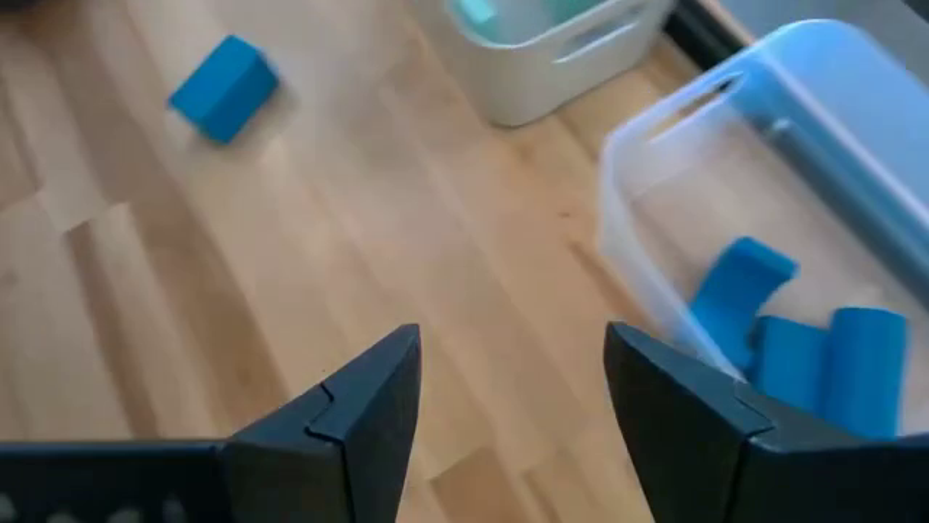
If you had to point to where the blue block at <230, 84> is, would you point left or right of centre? Left
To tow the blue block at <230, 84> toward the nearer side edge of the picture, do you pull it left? Yes
